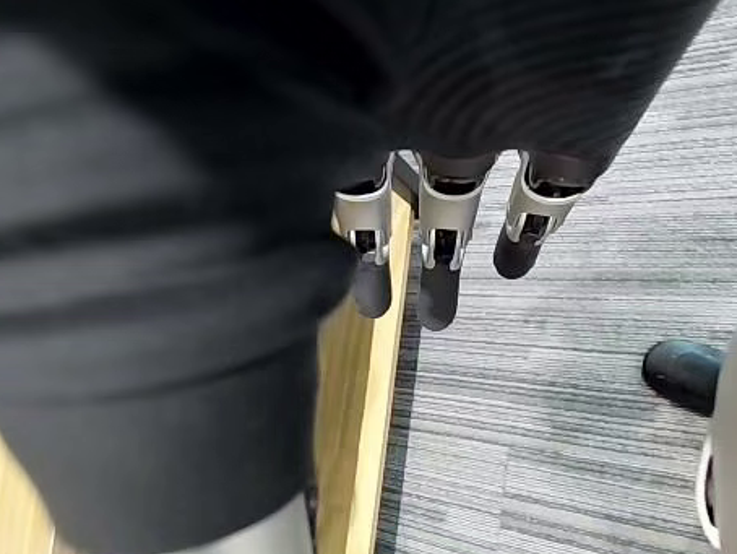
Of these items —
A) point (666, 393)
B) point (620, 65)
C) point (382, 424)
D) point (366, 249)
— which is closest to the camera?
point (620, 65)

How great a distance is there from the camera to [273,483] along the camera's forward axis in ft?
0.196

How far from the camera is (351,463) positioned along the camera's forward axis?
0.568 metres

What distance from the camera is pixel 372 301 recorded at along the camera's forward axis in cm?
17.4

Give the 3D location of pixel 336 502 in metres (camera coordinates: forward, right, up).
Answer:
(0.562, -0.039, -0.270)

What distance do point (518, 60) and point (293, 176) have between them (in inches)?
1.40

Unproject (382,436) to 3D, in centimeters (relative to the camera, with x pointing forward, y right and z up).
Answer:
(57.0, 1.6, -19.1)

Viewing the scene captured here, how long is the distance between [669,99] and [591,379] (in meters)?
0.333

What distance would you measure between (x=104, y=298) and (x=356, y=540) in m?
0.586

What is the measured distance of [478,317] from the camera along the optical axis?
634 millimetres

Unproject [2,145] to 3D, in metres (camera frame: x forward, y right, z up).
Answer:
(0.043, -0.029, 0.010)

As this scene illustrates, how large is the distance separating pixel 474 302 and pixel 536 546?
308 mm

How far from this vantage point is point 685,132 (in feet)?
1.800

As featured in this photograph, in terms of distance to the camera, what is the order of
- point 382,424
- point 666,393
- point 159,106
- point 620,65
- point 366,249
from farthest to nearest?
point 382,424, point 666,393, point 366,249, point 620,65, point 159,106

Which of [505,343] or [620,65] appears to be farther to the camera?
[505,343]

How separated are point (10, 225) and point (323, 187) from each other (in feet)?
0.095

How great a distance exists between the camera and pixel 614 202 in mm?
572

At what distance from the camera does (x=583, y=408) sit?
0.539 m

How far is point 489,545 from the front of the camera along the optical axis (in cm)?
56.1

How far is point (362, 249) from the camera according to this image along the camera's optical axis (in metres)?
0.148

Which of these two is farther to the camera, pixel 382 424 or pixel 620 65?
pixel 382 424

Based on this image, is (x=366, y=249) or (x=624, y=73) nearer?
(x=624, y=73)

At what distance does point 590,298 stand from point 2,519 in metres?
0.566
